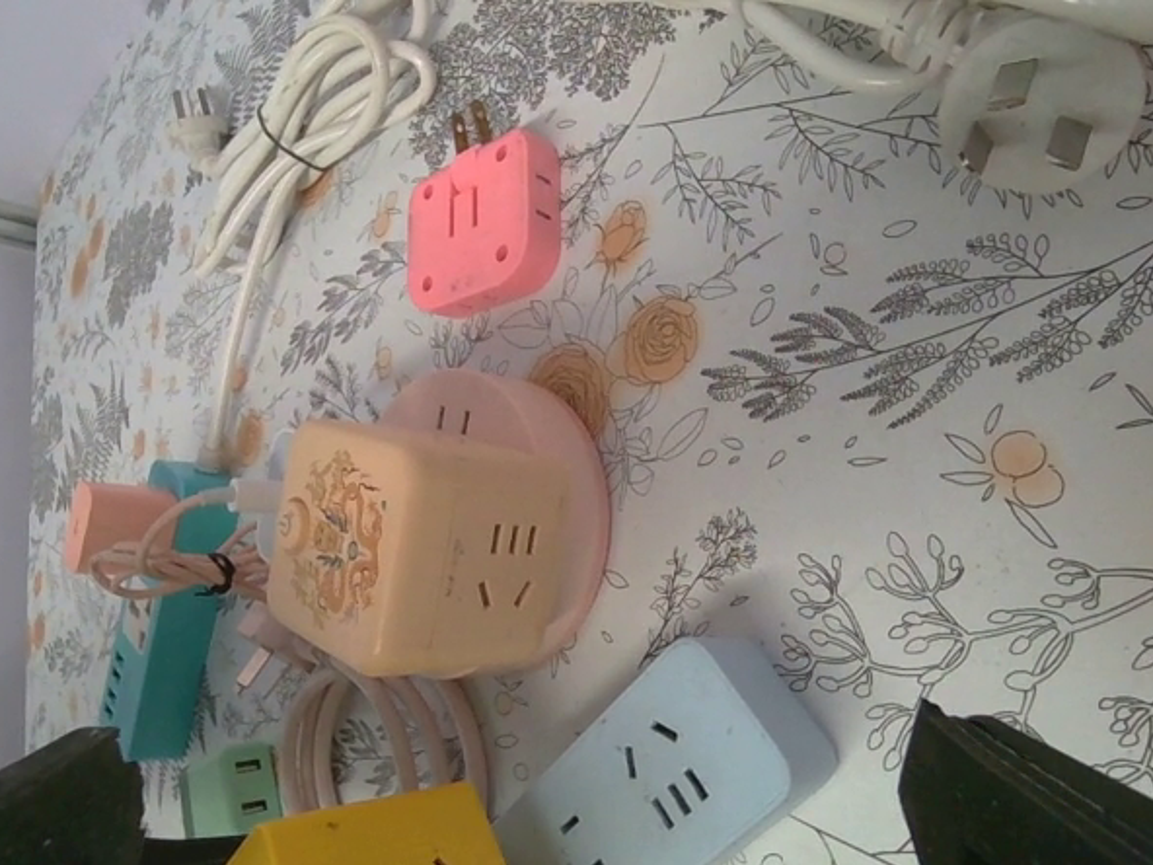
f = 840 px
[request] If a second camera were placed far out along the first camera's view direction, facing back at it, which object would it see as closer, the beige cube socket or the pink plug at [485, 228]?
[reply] the pink plug
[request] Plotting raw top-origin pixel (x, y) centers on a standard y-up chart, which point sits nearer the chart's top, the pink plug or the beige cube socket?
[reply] the beige cube socket
